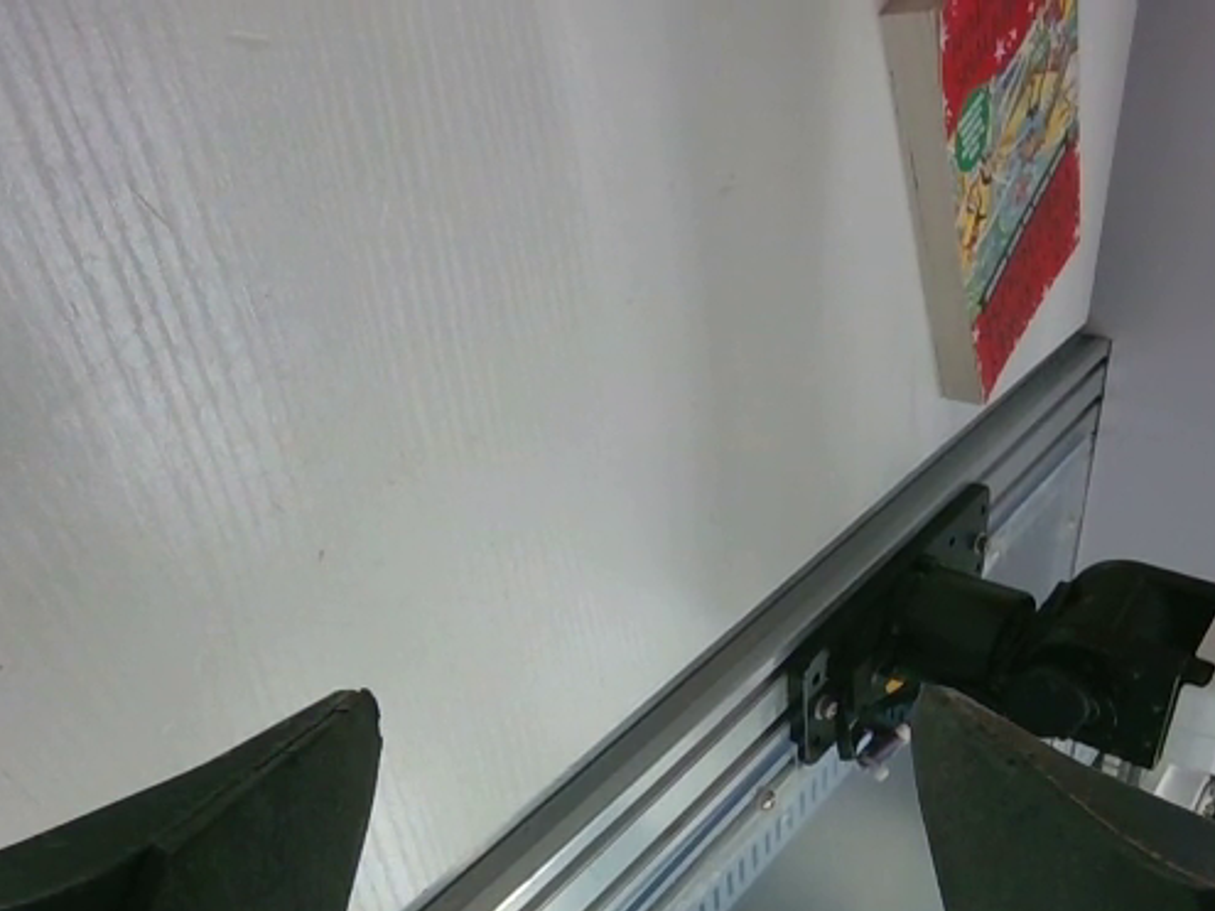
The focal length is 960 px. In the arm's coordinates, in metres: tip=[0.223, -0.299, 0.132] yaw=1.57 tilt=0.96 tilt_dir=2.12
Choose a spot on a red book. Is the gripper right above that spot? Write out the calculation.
Red book: at (1014, 173)
Where the gripper would land: (248, 540)
Error right in the image ≈ 0.370 m
Error up in the image ≈ 0.071 m
Image right, in the arm's axes = (cos(yaw), sin(yaw)) = (cos(1.57), sin(1.57)) = (0.001, 1.000)
Image up, in the arm's axes = (-sin(yaw), cos(yaw)) = (-1.000, 0.001)
Move = error right × image right + error up × image up = 0.370 × (0.001, 1.000) + 0.071 × (-1.000, 0.001) = (-0.071, 0.370) m
New position = tip + move = (0.223, -0.299) + (-0.071, 0.370) = (0.152, 0.071) m
Distance to move = √((-0.071)² + 0.370²) = 0.377 m
Lined up (within 0.02 m)? 0.377 ≥ 0.02, so no
